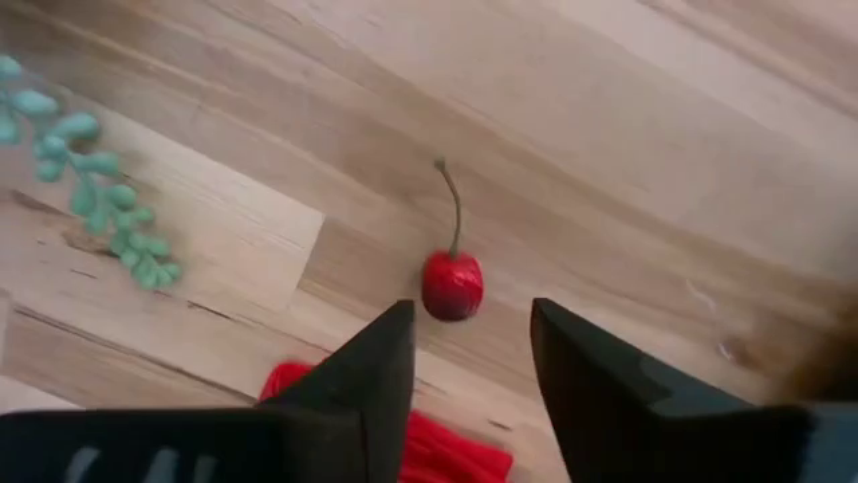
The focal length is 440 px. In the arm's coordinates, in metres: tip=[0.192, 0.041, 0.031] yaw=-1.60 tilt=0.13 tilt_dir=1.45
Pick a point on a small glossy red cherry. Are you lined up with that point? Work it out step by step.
Small glossy red cherry: at (451, 285)
Going straight down, the gripper lands at: (484, 261)
Error right in the image ≈ -0.010 m
Error up in the image ≈ -0.004 m
Image right, in the arm's axes = (cos(yaw), sin(yaw)) = (cos(-1.60), sin(-1.60)) = (-0.029, -1.000)
Image up, in the arm's axes = (-sin(yaw), cos(yaw)) = (1.000, -0.029)
Move = error right · image right + error up · image up = -0.010 · (-0.029, -1.000) + (-0.004) · (1.000, -0.029) = (-0.004, 0.010) m
New position = tip + move = (0.192, 0.041) + (-0.004, 0.010) = (0.188, 0.051) m
Distance to move = √((-0.004)² + 0.010²) = 0.011 m
Lined up (within 0.02 m)? 0.011 < 0.02, so yes
